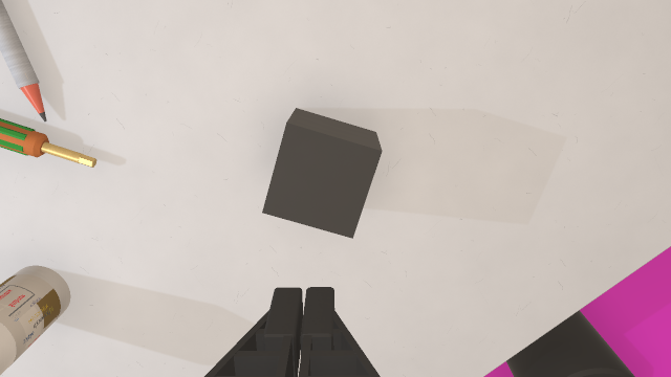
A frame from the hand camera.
1. How far apart, point to point, are the marker seen at column 19, row 62 and the screwdriver seen at column 36, row 143 (cm)? Round it.
6 centimetres
2. Quick check: how far is the point at column 575, row 350 from the block seen at column 323, row 173 (cm)? Round it.
28 centimetres
3. Depth reading at the point at column 575, row 350 (cm)? Round it.
42 centimetres
4. I need the actual distance from the point at column 661, row 227 to the point at column 68, row 185, not the on-screen one. Give it in cm. Round it.
45 centimetres
5. I'd like the distance from the camera to the screwdriver seen at column 36, row 143. Give it in cm. Round it.
35 centimetres
